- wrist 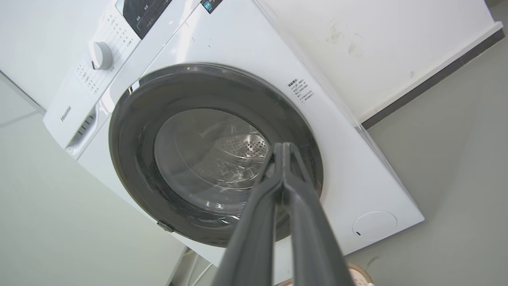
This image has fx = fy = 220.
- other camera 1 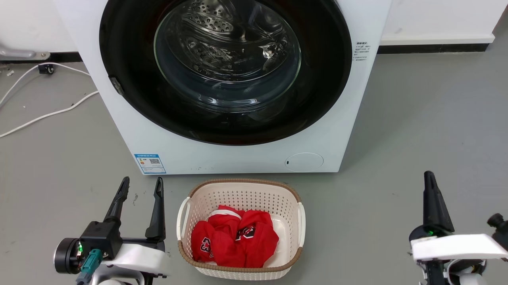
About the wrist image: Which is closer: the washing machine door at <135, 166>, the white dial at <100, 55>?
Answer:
white dial
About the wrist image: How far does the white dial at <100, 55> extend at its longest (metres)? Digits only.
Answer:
0.05
